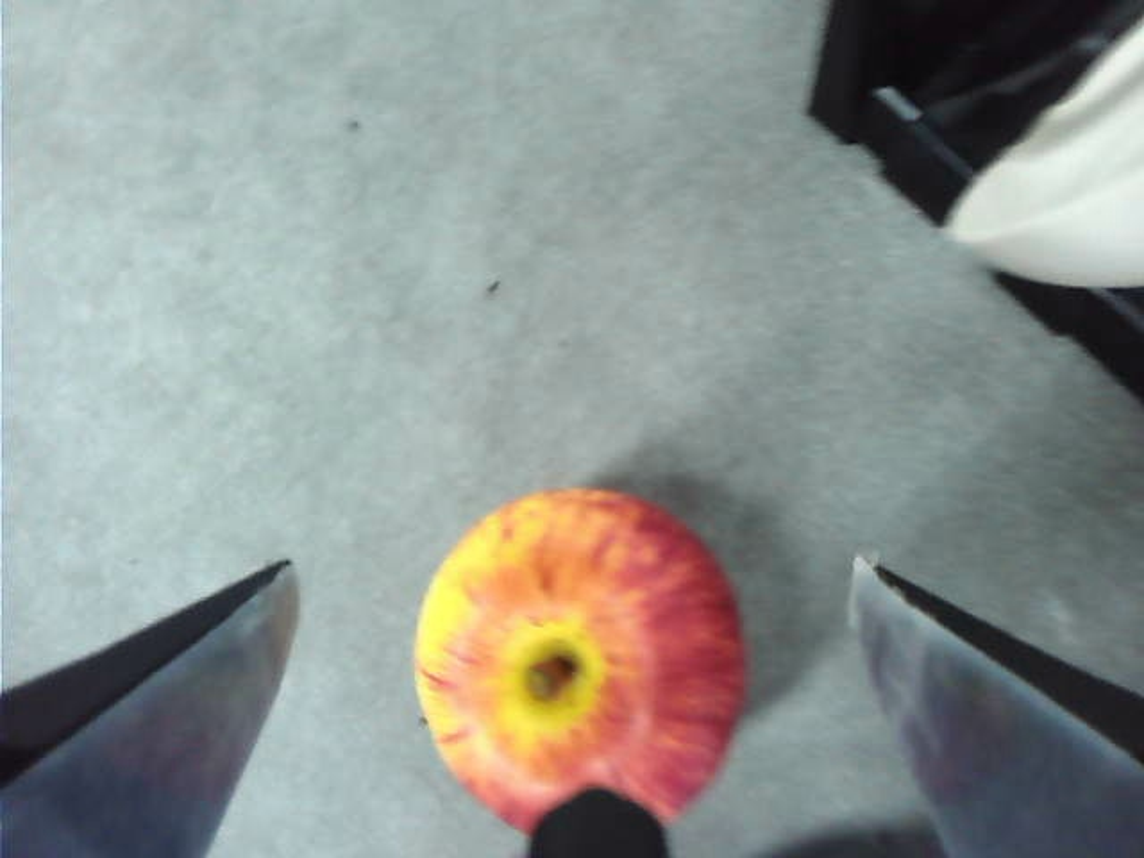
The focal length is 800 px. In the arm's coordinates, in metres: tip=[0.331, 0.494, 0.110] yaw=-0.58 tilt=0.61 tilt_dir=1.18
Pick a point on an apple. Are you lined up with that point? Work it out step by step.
Apple: pixel (583, 651)
Going straight down, the gripper lands at: (600, 586)
Offset right in the image ≈ -0.003 m
Offset up in the image ≈ -0.012 m
Image right, in the arm's axes = (cos(yaw), sin(yaw)) = (cos(-0.58), sin(-0.58)) = (0.836, -0.548)
Image up, in the arm's axes = (-sin(yaw), cos(yaw)) = (0.548, 0.836)
Move = offset right * image right + offset up * image up = -0.003 * (0.836, -0.548) + (-0.012) * (0.548, 0.836) = (-0.009, -0.008) m
Goal = tip + move = (0.331, 0.494) + (-0.009, -0.008) = (0.322, 0.486) m
Length of the move = sqrt((-0.009)^2 + (-0.008)^2) = 0.012 m
Lined up (within 0.02 m)? 0.012 < 0.02, so yes
